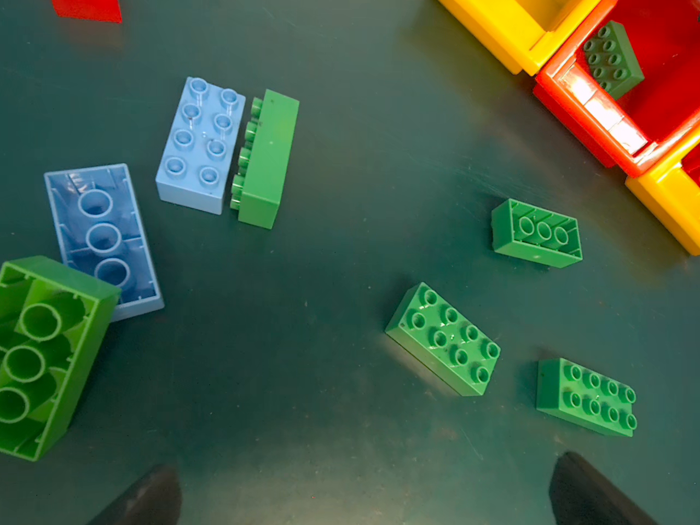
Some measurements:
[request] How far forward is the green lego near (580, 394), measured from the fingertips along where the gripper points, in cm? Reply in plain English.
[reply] Counting only the direction the gripper points, the green lego near (580, 394) is ahead of the jaw tips by 11.5 cm.
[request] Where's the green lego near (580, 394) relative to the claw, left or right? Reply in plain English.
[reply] With the gripper as reference, the green lego near (580, 394) sits to the right.
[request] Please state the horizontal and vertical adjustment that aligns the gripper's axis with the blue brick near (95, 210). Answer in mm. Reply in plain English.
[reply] To center the blue brick near (95, 210) on the tool axis, the gripper moves 120 mm left and 32 mm up.
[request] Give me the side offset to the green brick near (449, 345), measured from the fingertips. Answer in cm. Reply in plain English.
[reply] For the fingers to line up with the green brick near (449, 345), the hand should shift 5.5 cm right.
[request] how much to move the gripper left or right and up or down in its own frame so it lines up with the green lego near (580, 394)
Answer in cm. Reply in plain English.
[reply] The in-plane displacement from the gripper axis to the green lego near (580, 394) amounts to 14.6 cm right and 9.0 cm down.
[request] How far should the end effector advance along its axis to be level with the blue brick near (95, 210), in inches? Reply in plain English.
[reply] In the gripper's forward direction, the gap from the tips to the blue brick near (95, 210) measures 4.0 in.
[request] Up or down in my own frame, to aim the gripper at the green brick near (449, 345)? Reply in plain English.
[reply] For pointing at the green brick near (449, 345), the required vertical shift in the gripper's own frame is down.
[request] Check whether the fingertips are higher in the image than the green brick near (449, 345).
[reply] No.
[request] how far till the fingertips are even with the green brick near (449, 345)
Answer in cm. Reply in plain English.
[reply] Along the gripper's pointing direction, the green brick near (449, 345) lies ahead of the fingertips by 10.9 cm.
